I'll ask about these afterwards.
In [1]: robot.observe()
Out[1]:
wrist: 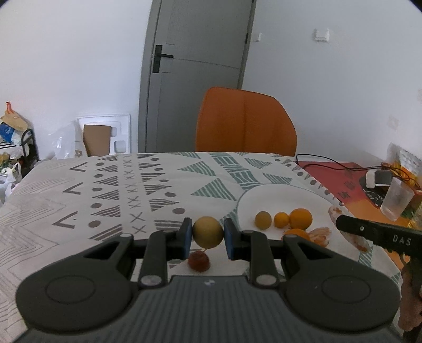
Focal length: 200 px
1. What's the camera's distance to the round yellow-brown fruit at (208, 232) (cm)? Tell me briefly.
12.8 cm.
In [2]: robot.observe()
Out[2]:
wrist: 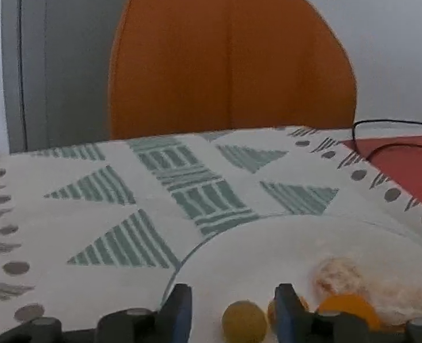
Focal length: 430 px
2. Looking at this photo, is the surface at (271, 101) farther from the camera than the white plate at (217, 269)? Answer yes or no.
Yes.
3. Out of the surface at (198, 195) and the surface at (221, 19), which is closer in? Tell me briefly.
That would be the surface at (198, 195).
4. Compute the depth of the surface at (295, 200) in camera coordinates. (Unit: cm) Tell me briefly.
About 38.4 cm from the camera.
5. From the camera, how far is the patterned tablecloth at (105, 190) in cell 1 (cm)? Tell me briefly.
Around 30.9 cm.
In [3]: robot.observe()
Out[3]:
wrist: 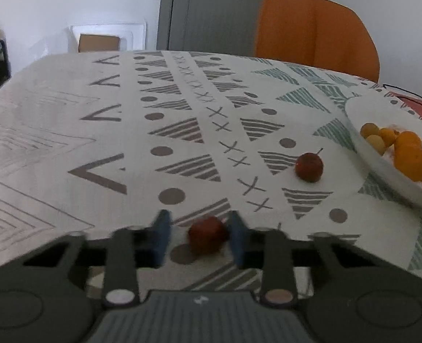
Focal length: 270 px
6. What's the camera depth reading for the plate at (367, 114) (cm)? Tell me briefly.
30.7 cm, roughly.
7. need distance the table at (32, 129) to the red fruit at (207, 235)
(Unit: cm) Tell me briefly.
Straight line: 19.8 cm.
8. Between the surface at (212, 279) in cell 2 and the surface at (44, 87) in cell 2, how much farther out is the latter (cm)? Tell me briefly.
Around 127.5 cm deeper.
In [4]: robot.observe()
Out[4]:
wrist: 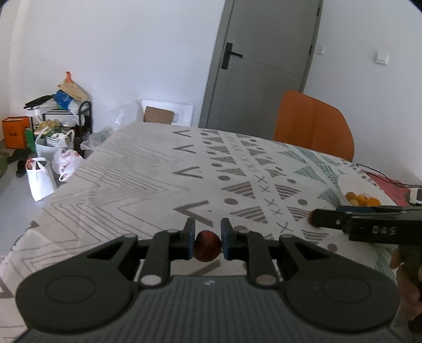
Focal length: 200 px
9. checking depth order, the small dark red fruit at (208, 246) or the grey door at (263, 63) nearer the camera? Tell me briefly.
Going with the small dark red fruit.
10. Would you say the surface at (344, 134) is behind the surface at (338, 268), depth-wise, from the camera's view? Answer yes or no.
Yes.
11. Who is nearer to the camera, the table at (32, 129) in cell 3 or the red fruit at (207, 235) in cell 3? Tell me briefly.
The red fruit, by the look of it.
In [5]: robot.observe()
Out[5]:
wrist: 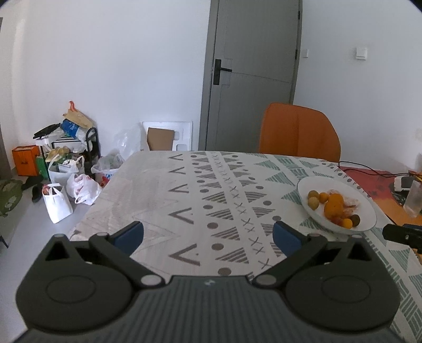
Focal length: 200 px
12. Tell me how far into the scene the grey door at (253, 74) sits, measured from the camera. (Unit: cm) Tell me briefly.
It's 158.6 cm away.
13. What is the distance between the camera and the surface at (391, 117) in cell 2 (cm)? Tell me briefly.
Close to 103.1 cm.
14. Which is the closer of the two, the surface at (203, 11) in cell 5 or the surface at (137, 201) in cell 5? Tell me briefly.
The surface at (137, 201) in cell 5 is closest.
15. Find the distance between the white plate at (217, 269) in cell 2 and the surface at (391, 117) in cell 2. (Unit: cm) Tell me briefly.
~92.9 cm
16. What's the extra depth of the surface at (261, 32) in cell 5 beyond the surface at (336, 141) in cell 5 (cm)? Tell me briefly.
Something like 54.0 cm.
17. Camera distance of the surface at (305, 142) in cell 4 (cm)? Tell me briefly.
78.5 cm or so.
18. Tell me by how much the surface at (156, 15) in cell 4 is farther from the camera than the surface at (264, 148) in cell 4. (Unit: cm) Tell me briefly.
Depth difference is 69.7 cm.
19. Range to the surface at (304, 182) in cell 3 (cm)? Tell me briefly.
I'd estimate 22.8 cm.
